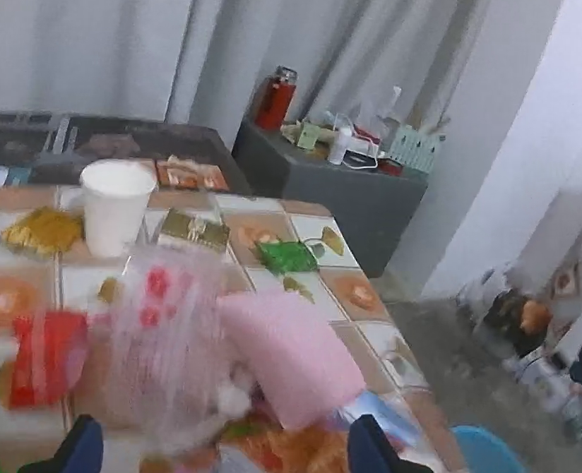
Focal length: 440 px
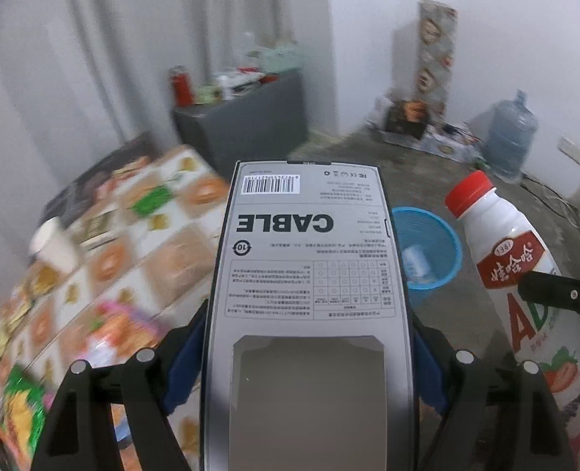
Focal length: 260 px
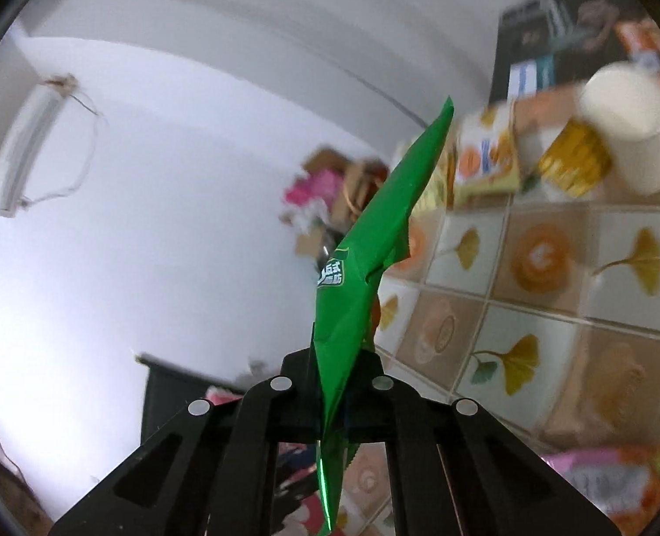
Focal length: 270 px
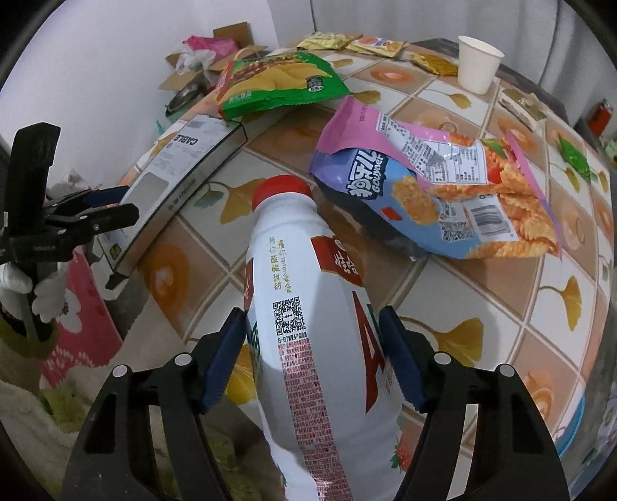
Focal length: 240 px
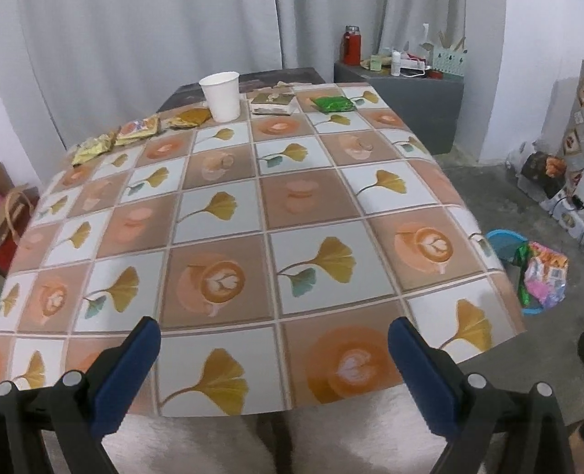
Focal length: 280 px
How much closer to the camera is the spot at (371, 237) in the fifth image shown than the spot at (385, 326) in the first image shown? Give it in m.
0.225 m.
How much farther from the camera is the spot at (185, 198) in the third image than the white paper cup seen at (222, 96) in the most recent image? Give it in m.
0.783 m.
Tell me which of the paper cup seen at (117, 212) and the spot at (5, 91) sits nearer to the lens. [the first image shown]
The paper cup seen at (117, 212).
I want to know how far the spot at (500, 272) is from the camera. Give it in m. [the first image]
1.649 m.
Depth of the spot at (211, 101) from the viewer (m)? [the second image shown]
0.916 m.
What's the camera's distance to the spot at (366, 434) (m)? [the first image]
0.099 m.
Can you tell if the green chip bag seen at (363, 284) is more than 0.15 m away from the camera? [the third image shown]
No.
